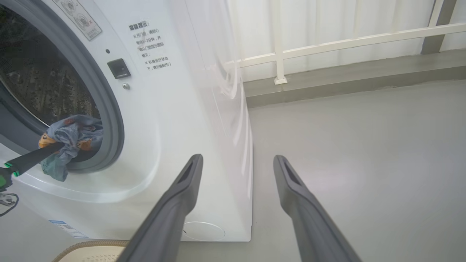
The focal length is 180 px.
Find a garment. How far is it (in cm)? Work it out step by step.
Position in the image: (76, 131)
Edge pixels: (42, 167), (95, 118)
Span in the image = sqrt((95 - 42)^2 + (167 - 118)^2) = 72 px
Real span ≈ 13.1 cm
Depth = focal length * real span / span in the image = 180 * 13.1 / 72 = 32.8 cm
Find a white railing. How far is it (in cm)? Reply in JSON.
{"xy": [386, 36], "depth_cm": 89.3}
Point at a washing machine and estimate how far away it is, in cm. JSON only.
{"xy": [126, 62], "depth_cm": 21.7}
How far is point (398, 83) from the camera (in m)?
0.89
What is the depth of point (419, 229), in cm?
39.9
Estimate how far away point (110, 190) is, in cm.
39.0
